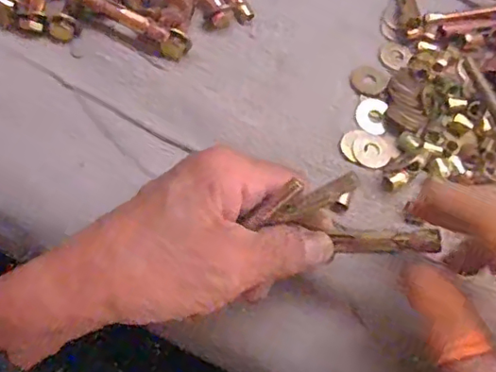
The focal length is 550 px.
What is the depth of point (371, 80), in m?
0.322
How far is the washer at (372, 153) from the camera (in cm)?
30.1
